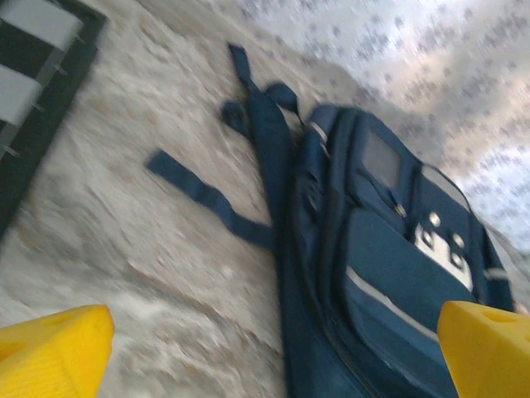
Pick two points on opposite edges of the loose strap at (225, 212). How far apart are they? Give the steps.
True span ~ 14.8 cm
Endpoints: (150, 157), (272, 246)
Apparent span = sqrt((272 - 150)**2 + (246 - 157)**2) = 151 px
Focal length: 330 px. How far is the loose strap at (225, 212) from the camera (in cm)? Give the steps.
Distance = focal length * true span / apparent span = 330 * 14.8 / 151 = 32.3 cm
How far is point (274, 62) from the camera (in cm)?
49.6
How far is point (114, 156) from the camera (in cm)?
28.2
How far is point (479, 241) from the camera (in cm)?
51.4
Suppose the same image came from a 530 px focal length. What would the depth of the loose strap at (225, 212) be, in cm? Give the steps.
Distance = focal length * true span / apparent span = 530 * 14.8 / 151 = 51.9 cm
